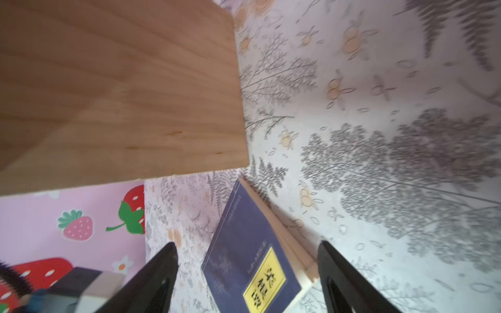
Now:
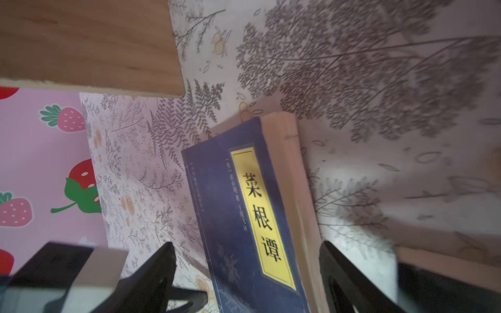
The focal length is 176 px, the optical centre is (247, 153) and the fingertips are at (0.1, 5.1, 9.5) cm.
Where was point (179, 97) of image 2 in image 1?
[244, 167]
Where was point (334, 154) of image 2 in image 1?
[391, 258]
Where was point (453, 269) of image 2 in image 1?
out of view
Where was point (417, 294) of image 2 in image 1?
out of view
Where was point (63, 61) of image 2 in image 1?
[182, 158]
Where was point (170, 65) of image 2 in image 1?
[241, 144]
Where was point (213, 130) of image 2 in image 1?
[272, 202]
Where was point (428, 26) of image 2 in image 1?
[476, 187]
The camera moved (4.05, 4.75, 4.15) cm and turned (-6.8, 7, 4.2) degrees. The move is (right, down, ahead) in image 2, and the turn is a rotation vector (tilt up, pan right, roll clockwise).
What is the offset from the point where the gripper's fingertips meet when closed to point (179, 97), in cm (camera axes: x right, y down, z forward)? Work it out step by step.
Same point in image 1: (244, 167)
Lens distortion: small, but non-square pixels can throw off triangulation
Depth ≈ 18.9 cm
Right of the camera ≈ -7.3 cm
Down from the camera ≈ -5.7 cm
From the fingertips = (right, down, depth) - fingertips = (-7.3, -5.7, 18.9) - (0.1, 5.1, 9.5) = (-7.4, -10.8, 9.4) cm
Between the fingers? no
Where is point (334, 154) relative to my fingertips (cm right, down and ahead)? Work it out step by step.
Same point in image 1: (391, 258)
Lens distortion: small, but non-square pixels can throw off triangulation
Depth ≈ 10.7 cm
Right of the camera = (x - centre x) * depth / focal length = (334 - 247) * 10.7 / 176 = 5.3 cm
Down from the camera = (y - centre y) * depth / focal length = (154 - 153) * 10.7 / 176 = 0.1 cm
From the fingertips = (right, down, depth) - fingertips = (5.3, 0.1, 10.7) - (0.1, 5.1, 9.5) = (5.2, -5.0, 1.2) cm
Between the fingers? no
